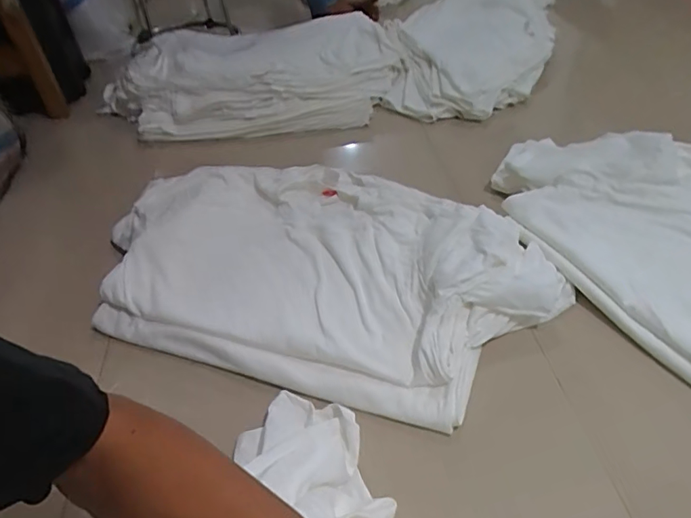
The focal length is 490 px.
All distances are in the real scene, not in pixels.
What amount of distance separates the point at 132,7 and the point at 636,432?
6.065ft

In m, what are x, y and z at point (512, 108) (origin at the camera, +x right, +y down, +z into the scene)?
(0.418, -0.377, 1.229)

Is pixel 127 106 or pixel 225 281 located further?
pixel 127 106

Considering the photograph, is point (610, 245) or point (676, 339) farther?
point (610, 245)

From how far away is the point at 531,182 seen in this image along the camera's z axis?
0.891m

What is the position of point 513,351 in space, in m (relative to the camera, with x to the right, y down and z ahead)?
(0.222, 0.122, 0.649)

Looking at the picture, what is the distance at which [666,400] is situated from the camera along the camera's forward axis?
0.587 m

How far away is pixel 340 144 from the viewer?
46.11 inches

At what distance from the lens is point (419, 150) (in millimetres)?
1196

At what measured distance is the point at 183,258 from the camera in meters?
0.791

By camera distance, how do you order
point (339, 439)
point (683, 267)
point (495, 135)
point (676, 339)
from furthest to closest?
point (495, 135) → point (683, 267) → point (676, 339) → point (339, 439)

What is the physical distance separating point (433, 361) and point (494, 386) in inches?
3.48

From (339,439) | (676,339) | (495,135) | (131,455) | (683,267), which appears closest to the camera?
(131,455)

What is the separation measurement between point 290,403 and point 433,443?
0.175m

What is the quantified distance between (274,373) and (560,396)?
1.182 feet

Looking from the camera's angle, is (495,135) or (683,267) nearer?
(683,267)

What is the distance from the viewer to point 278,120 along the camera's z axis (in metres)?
1.179

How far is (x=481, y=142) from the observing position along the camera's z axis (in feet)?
3.961

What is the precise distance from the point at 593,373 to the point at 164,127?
40.73 inches

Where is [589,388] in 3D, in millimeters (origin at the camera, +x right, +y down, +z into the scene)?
(301, 161, 608)

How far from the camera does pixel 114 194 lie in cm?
136.5

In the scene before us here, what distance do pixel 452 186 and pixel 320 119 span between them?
1.217ft

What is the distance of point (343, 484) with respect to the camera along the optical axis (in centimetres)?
52.3
